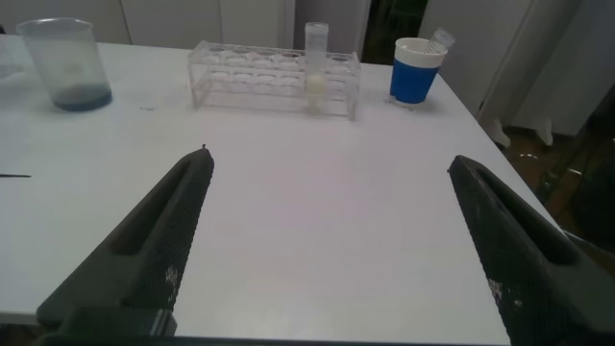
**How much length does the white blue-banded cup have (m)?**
About 0.101 m.

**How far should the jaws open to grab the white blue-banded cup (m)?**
Approximately 0.063 m.

